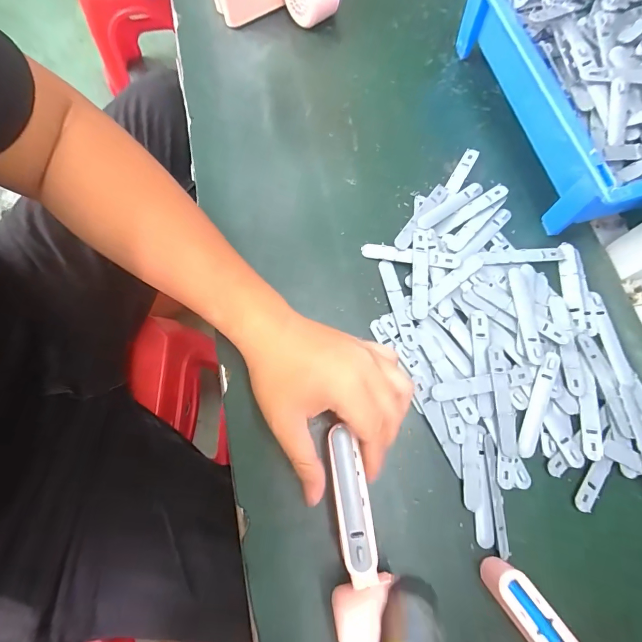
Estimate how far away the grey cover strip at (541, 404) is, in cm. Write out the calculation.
Endpoints: (553, 352), (523, 458)
True size ≈ 9.7 cm
Apparent size = √((553 − 523)² + (458 − 352)²) = 110 px
Focal length ≈ 370 px
Distance from the camera = focal length × true size / apparent size = 370 × 9.7 / 110 = 32.6 cm
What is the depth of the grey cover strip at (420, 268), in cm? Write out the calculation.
Endpoints: (421, 229), (419, 320)
True size ≈ 8.9 cm
Apparent size = √((421 − 419)² + (320 − 229)²) = 91 px
Distance from the camera = focal length × true size / apparent size = 370 × 8.9 / 91 = 36.2 cm
